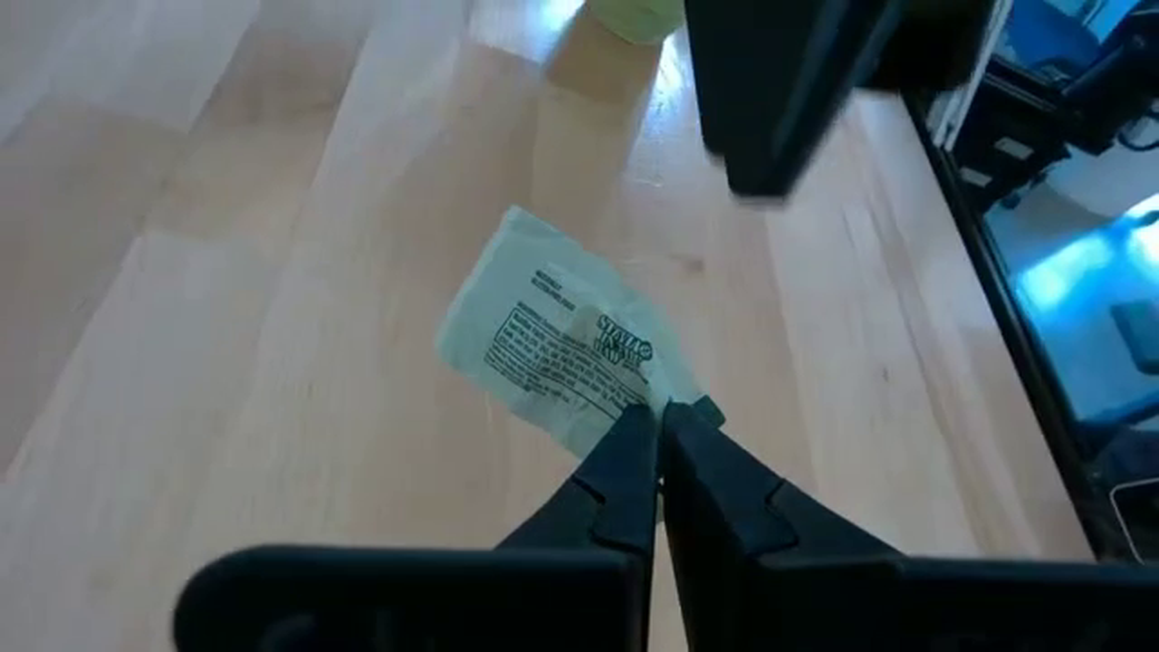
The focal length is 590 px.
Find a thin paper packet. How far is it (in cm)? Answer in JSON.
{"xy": [556, 337], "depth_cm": 11.0}
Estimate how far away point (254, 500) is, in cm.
17.8
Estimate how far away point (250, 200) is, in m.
0.227
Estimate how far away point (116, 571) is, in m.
0.157
